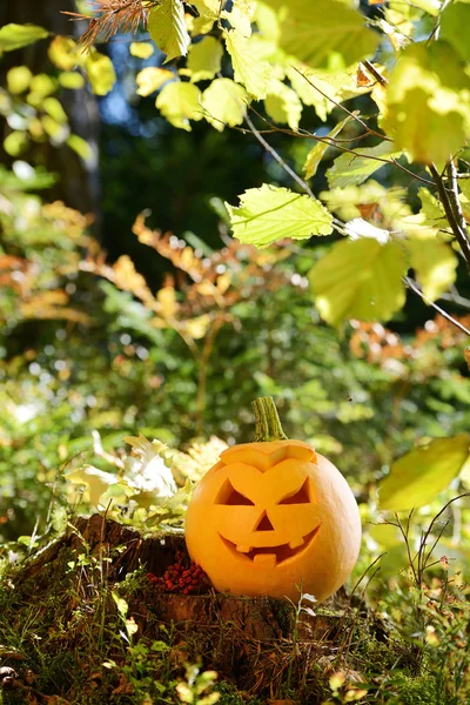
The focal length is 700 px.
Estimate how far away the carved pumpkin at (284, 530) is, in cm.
105.3
